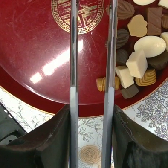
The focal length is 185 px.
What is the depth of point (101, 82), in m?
0.259
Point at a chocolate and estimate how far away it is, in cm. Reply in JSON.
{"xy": [150, 45], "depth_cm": 23.8}
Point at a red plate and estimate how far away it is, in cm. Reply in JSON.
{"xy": [16, 44], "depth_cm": 26.1}
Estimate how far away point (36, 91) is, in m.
0.281
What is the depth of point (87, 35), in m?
0.253
